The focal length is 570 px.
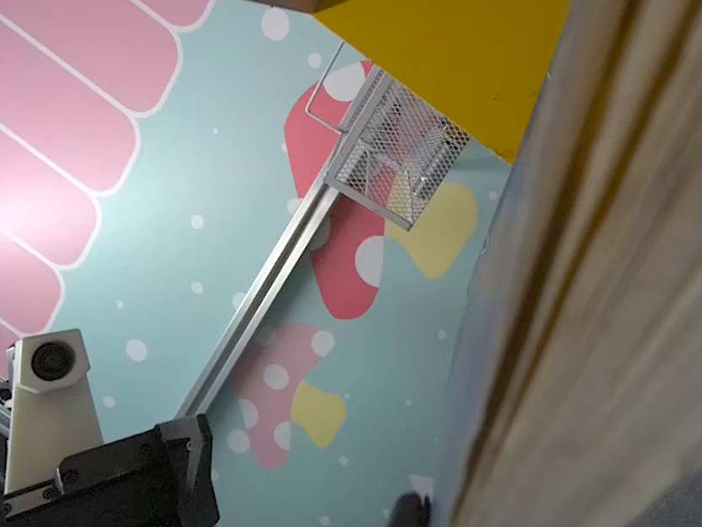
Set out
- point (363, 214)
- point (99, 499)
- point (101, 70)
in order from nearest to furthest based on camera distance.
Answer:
point (99, 499) → point (363, 214) → point (101, 70)

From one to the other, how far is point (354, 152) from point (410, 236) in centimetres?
19.1

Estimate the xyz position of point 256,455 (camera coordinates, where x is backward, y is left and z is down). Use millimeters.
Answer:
(-777, 108, 220)

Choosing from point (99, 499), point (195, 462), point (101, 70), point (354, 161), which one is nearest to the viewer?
point (195, 462)

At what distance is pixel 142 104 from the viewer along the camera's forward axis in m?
0.684

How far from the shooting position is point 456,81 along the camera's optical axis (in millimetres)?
218

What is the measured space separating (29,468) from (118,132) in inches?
16.21

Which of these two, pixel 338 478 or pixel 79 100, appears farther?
pixel 338 478

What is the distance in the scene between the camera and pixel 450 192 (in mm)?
609

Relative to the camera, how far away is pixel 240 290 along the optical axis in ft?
2.349

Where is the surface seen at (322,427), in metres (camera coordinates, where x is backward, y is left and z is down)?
(-0.738, 0.026, 0.184)

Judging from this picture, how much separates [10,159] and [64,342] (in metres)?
0.448

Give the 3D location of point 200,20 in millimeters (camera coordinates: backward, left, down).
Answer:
(-636, 155, -247)

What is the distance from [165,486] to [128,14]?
0.484 m

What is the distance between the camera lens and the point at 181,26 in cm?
64.4

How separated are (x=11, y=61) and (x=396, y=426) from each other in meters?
0.589

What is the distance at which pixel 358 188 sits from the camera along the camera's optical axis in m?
0.474

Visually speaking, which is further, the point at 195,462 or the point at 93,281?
the point at 93,281

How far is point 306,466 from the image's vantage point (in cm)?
76.2

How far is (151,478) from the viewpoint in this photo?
388 mm

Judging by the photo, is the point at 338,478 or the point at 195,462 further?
the point at 338,478

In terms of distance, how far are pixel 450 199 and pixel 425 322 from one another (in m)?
0.138

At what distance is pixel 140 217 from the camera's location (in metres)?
0.725
